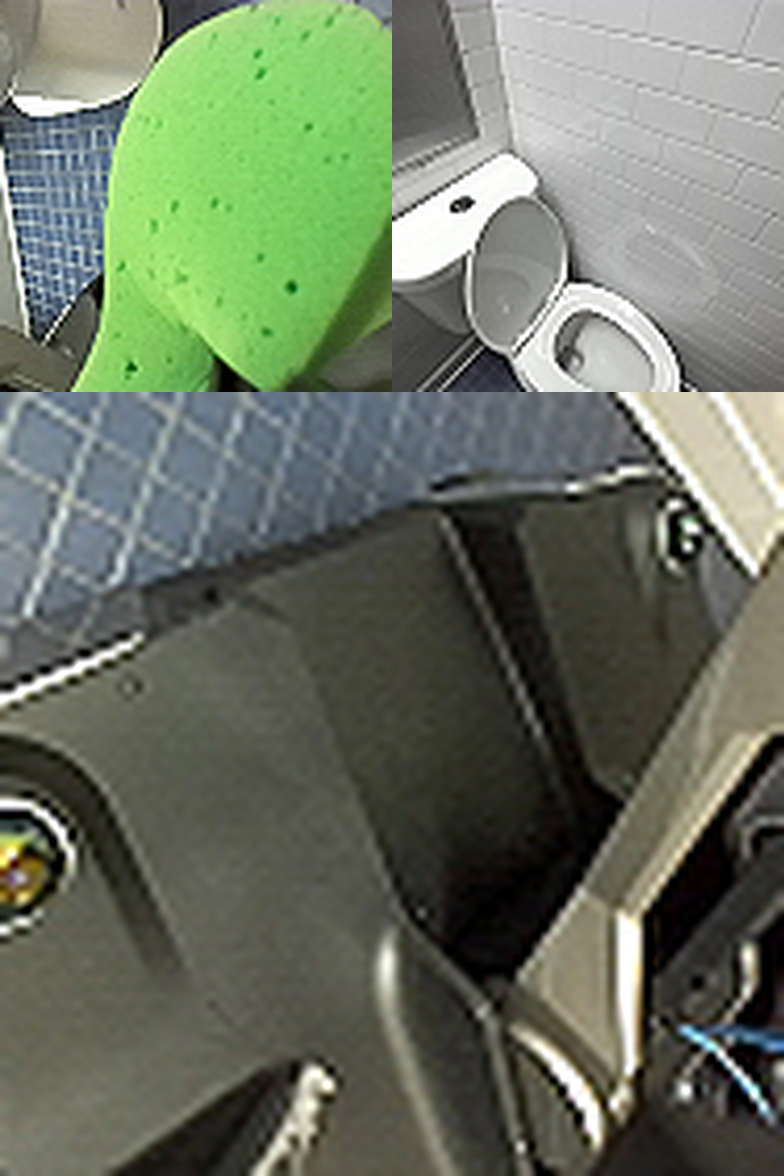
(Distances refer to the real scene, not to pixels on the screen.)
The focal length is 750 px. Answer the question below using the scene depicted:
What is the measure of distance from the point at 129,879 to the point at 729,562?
126.9cm

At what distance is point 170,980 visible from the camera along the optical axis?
0.338 m

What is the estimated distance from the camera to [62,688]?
1.034 feet

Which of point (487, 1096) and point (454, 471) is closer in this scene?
point (487, 1096)

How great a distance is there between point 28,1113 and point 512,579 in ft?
1.348

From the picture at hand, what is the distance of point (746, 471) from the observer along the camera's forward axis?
1.109 m

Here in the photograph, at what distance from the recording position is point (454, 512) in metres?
0.523

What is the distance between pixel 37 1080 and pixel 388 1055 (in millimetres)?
180

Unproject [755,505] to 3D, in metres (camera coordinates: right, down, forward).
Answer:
(0.565, -0.435, 1.170)

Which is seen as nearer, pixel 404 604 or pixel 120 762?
pixel 120 762

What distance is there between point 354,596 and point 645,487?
0.873 feet

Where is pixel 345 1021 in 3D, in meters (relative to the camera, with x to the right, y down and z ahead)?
(-0.024, 0.126, 0.395)

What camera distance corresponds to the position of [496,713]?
1.708 feet

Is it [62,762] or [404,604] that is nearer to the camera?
[62,762]

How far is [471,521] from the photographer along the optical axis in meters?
0.513

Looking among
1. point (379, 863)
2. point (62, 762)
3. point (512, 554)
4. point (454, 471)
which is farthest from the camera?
point (454, 471)

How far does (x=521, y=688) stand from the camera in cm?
53.3

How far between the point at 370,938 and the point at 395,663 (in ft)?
0.586

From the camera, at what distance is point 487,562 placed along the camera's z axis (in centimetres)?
51.5

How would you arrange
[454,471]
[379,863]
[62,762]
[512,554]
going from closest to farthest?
[62,762], [379,863], [512,554], [454,471]

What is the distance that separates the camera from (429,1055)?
41.6 centimetres

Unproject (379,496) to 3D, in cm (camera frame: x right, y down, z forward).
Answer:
(-1.3, -29.2, 76.9)

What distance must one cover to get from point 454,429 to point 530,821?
519 millimetres
